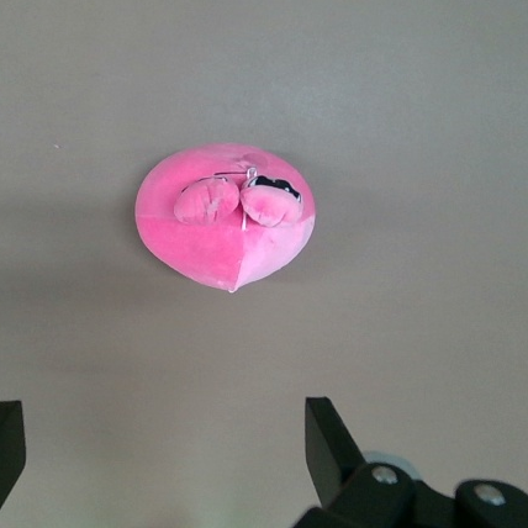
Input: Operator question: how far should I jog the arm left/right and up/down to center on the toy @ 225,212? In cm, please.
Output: It needs 3.7 centimetres right and 4.9 centimetres up.
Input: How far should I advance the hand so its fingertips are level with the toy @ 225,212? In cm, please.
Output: Still 24.8 centimetres.
